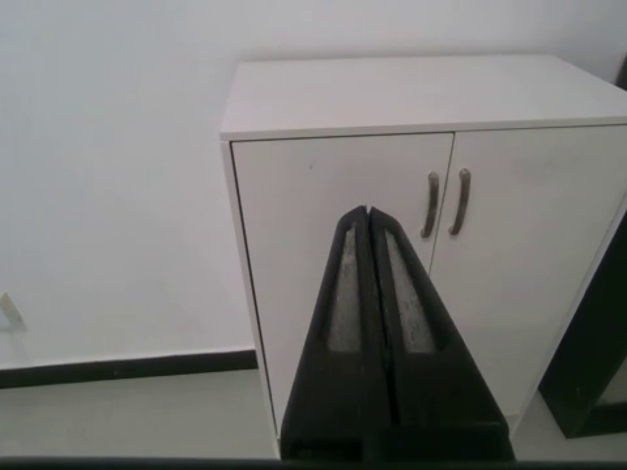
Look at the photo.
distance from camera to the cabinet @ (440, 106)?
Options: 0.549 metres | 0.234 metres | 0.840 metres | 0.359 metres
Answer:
0.549 metres
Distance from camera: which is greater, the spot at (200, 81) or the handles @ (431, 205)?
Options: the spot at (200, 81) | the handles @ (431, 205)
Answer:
the spot at (200, 81)
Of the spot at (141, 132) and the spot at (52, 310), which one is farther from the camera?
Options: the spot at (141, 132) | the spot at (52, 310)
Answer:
the spot at (52, 310)
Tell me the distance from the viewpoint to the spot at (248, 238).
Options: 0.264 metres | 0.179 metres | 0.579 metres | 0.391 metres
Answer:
0.579 metres
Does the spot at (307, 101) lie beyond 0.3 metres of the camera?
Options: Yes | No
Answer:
Yes
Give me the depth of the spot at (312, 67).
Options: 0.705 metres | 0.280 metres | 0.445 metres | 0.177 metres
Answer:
0.705 metres
